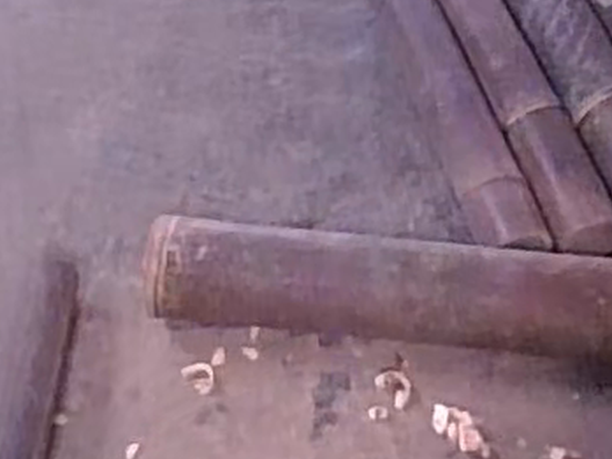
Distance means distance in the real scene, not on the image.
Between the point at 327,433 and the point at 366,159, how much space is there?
0.26m

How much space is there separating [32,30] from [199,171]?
0.826 feet

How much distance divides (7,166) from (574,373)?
1.591 ft

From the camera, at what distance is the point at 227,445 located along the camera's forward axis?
2.313ft

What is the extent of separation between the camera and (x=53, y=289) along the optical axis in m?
0.74

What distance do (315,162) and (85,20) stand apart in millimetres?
288

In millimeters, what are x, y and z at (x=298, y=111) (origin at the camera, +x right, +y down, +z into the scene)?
(-6, -103, 897)

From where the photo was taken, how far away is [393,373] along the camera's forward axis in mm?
726

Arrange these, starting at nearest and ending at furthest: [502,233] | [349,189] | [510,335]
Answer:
[510,335]
[502,233]
[349,189]

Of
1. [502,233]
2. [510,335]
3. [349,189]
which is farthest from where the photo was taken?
[349,189]

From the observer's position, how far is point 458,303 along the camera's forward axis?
689 mm

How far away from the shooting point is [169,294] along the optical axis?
0.73 metres

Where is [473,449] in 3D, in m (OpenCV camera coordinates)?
(0.112, 0.146, 0.682)

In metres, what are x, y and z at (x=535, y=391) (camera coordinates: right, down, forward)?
(0.160, 0.113, 0.712)

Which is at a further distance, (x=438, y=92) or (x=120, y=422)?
(x=438, y=92)

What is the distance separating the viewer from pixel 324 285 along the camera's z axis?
707 millimetres

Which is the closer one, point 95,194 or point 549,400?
point 549,400

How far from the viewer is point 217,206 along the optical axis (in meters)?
0.84

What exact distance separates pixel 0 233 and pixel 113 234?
0.09m

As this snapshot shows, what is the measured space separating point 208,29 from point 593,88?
1.207 feet

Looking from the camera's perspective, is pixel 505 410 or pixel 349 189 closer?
pixel 505 410

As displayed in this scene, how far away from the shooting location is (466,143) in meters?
0.80

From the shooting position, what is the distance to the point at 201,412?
72.6cm
